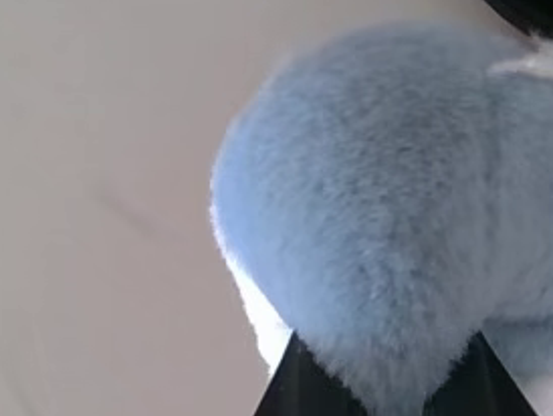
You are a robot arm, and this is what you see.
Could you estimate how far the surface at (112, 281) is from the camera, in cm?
It's 21.5 centimeters away.
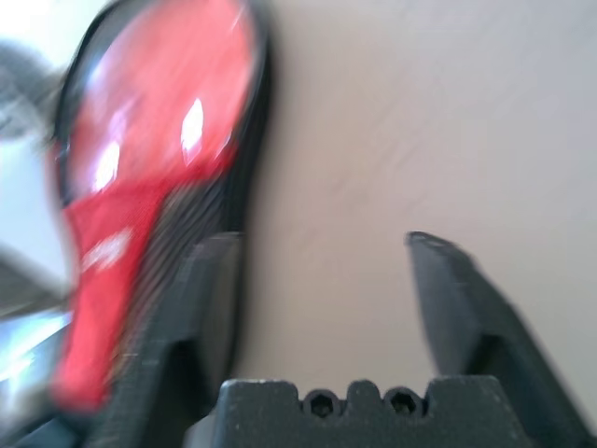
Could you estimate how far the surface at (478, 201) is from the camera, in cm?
It's 16.1 centimeters away.
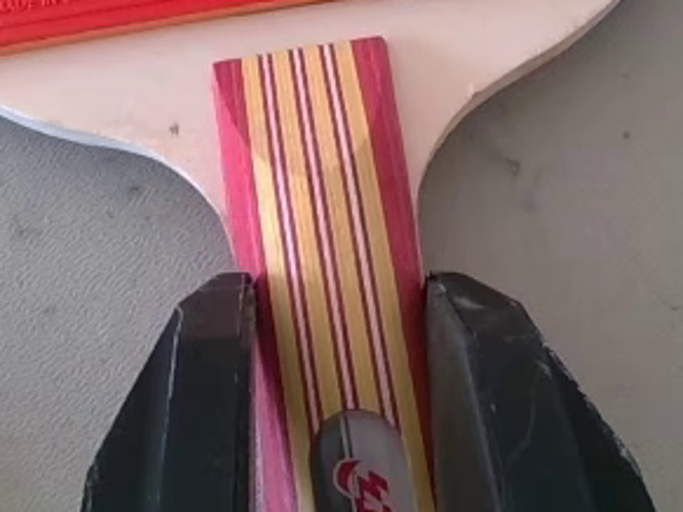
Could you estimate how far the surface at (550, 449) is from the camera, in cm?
It's 8.5 centimeters away.
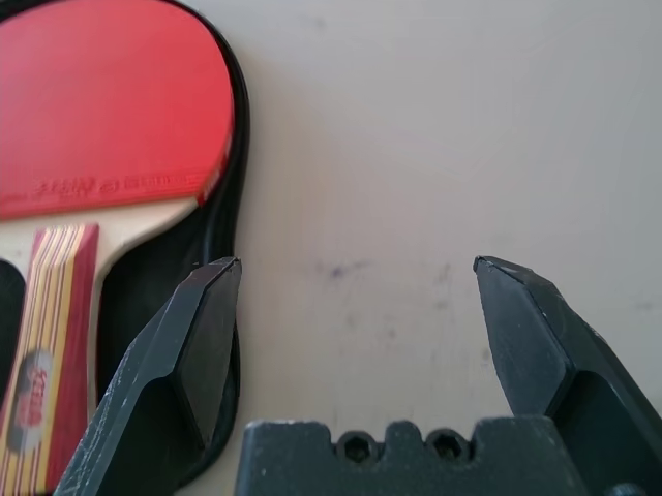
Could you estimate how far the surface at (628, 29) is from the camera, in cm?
It's 26.9 centimeters away.
